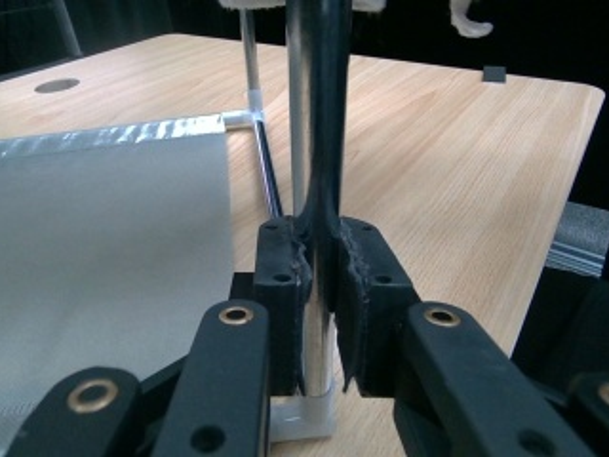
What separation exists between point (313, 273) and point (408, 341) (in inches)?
1.10

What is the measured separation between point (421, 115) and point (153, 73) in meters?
0.323

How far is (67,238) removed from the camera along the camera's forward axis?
23.3cm

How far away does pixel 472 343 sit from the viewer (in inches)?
2.61

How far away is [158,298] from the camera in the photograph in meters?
0.195

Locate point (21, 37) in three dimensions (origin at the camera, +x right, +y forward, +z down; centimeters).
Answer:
(-106.6, 147.5, -72.3)

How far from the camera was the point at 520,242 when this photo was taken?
22.3 centimetres

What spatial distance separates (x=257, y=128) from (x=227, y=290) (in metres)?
0.177

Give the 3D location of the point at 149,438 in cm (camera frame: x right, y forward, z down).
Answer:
(-2.3, 6.0, 3.1)

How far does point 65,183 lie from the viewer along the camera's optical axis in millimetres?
285

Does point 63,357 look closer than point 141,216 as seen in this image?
Yes

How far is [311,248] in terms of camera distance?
9.2 centimetres

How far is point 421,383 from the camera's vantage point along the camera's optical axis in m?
0.070

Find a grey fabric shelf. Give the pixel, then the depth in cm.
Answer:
(42, 265), 21.4 cm

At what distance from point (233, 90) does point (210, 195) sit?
20.1 centimetres

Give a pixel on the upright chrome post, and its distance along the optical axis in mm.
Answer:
[318, 115], 77 mm

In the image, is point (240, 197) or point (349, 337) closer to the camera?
point (349, 337)

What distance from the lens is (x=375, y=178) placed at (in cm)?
28.0

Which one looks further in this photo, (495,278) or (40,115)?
(40,115)
